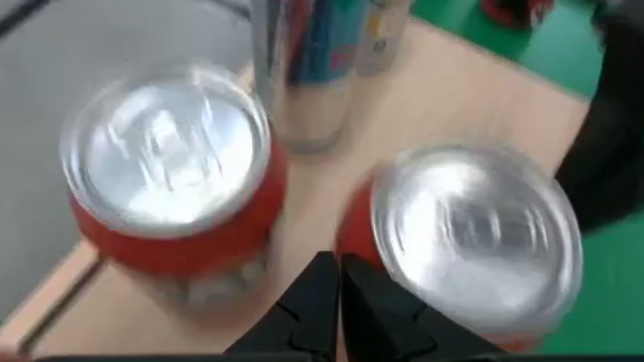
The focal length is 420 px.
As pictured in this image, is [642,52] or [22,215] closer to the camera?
[642,52]

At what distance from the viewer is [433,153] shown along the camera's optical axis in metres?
0.120

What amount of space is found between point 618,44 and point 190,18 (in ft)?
4.756

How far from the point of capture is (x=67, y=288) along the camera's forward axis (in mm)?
229

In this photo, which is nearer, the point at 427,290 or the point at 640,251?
the point at 427,290

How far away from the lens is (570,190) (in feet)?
0.500

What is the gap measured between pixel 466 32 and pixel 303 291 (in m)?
0.369

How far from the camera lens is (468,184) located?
0.379 feet

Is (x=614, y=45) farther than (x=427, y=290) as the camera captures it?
Yes

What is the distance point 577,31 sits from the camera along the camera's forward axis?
413 mm

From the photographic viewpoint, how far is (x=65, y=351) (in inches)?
7.42

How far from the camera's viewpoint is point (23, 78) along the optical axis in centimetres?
121.8

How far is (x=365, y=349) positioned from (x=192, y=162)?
0.211ft

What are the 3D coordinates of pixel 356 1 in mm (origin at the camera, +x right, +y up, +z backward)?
(13, 70, -168)

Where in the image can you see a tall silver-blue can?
[308,39]

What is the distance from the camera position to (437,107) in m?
0.289

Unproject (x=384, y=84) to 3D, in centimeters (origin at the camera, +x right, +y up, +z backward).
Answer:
(4.3, 6.6, -29.4)

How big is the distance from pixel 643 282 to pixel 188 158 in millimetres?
325
